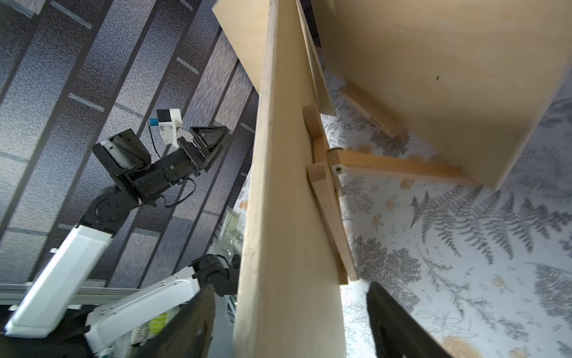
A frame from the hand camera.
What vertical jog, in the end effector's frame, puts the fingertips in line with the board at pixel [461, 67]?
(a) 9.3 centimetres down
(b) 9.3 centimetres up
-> (b) 9.3 centimetres up
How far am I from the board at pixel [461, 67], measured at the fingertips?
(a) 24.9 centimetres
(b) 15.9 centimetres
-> (a) 24.9 centimetres
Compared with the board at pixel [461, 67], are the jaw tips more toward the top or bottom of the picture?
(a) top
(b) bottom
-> (b) bottom
